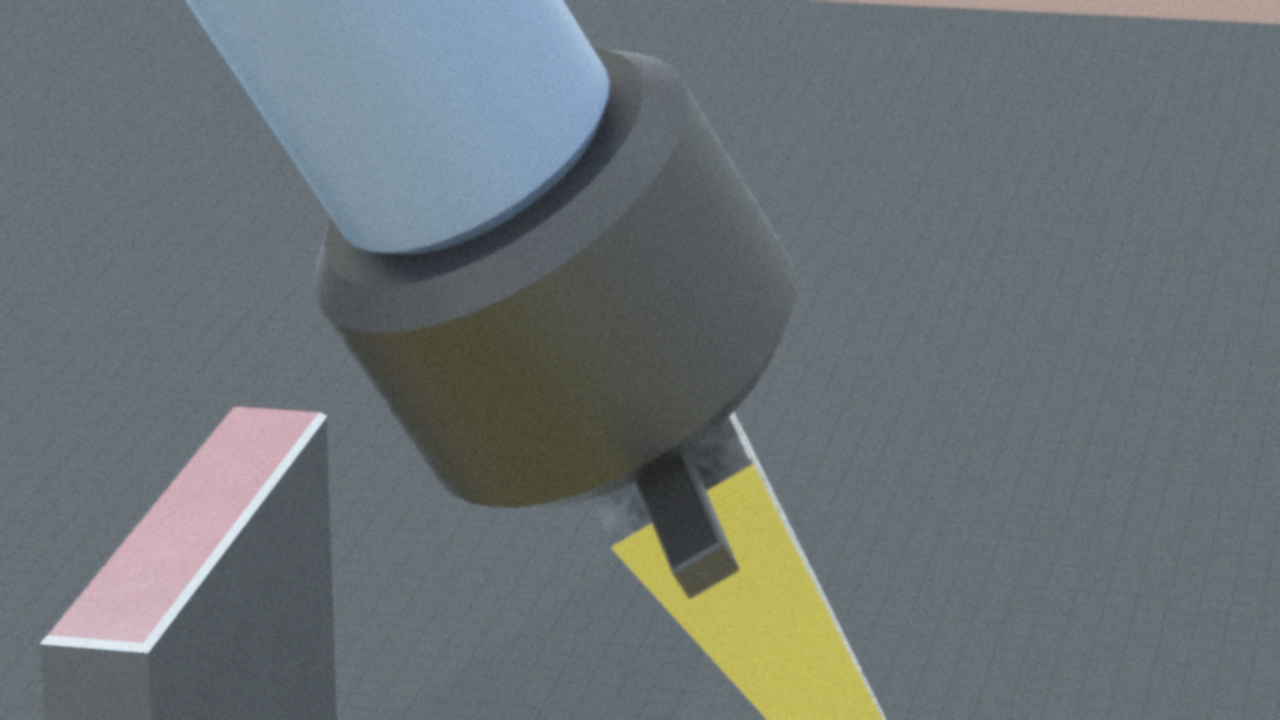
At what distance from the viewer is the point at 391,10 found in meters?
0.603

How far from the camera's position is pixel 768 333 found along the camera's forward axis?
0.640 m

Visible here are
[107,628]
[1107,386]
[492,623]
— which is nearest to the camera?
[107,628]

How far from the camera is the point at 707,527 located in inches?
24.46

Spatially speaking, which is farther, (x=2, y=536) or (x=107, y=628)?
(x=2, y=536)

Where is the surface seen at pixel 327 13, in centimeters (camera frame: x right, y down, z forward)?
(-4.4, -4.8, 60.2)

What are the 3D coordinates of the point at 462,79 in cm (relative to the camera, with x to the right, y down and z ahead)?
(-2.5, -4.0, 61.1)

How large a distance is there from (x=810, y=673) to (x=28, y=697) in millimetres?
2729

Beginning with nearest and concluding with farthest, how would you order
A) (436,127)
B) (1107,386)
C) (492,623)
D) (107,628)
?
1. (436,127)
2. (107,628)
3. (492,623)
4. (1107,386)

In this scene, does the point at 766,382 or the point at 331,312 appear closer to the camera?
the point at 331,312

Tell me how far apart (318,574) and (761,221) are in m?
2.409

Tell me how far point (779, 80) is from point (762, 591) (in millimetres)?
4243

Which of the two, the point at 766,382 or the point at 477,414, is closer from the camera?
the point at 477,414

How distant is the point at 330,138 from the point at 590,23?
4.506 meters

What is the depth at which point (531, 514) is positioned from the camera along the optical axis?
145.14 inches

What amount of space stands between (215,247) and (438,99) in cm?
376.2

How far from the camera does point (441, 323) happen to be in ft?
2.037

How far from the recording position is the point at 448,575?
3.564m

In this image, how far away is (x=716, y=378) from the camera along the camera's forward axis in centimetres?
63.3

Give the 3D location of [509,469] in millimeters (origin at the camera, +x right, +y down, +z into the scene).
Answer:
(-19, 16, 637)

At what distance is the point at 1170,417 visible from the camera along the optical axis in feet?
12.766

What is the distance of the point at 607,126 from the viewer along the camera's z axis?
632 mm
